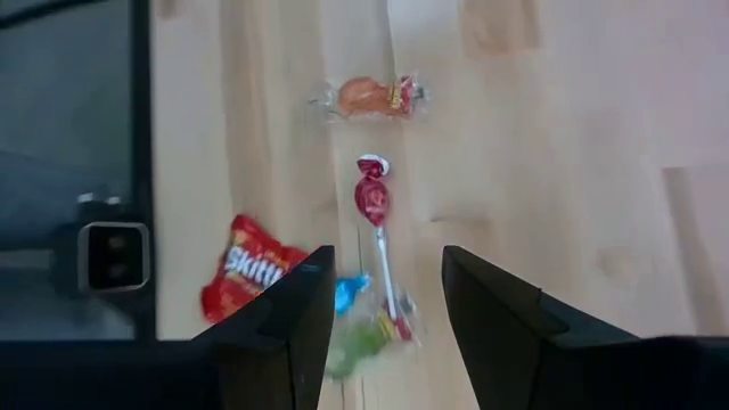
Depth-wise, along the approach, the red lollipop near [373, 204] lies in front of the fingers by 112 millimeters.
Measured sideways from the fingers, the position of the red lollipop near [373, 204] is 5 millimeters to the left.
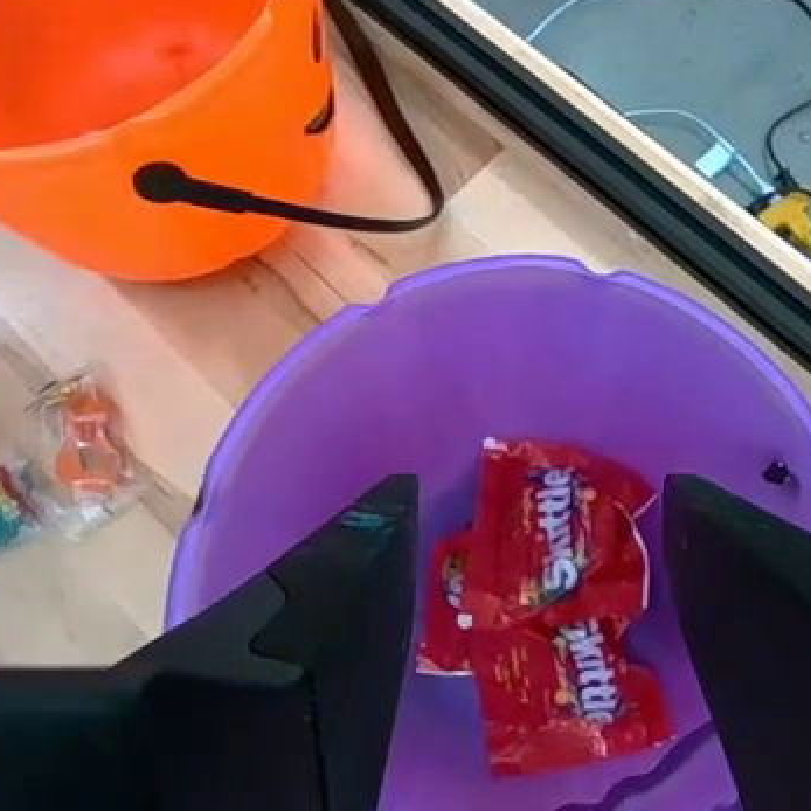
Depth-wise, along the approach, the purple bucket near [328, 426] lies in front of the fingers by 112 millimeters.
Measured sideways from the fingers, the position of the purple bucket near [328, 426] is 58 millimeters to the left.
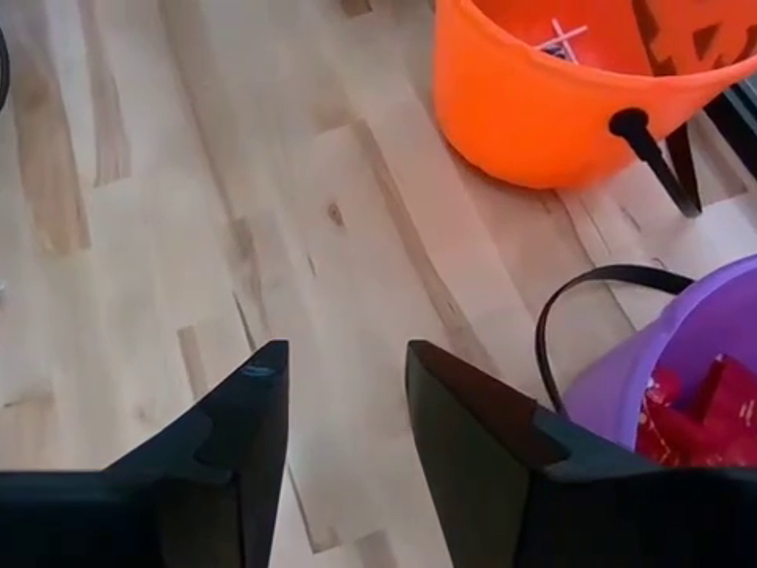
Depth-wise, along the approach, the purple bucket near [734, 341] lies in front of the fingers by 140 millimeters.
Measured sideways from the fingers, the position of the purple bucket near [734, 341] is 208 millimeters to the right.
